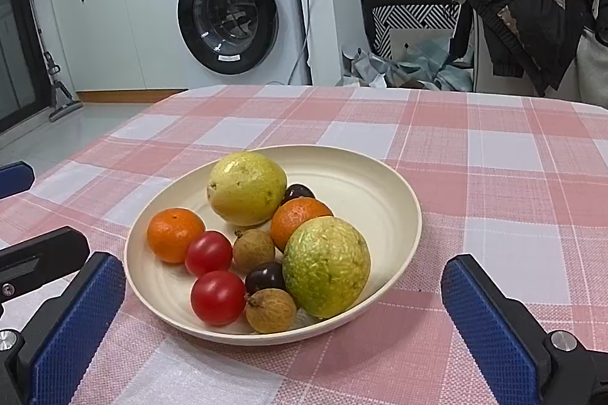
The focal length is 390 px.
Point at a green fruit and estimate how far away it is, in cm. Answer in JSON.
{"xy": [326, 260], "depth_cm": 18.2}
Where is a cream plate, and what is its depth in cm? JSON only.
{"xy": [364, 192], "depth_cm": 28.7}
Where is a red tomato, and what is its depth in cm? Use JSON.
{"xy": [218, 292], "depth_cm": 19.3}
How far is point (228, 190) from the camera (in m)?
0.259
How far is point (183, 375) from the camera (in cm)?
17.6
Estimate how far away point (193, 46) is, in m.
1.616
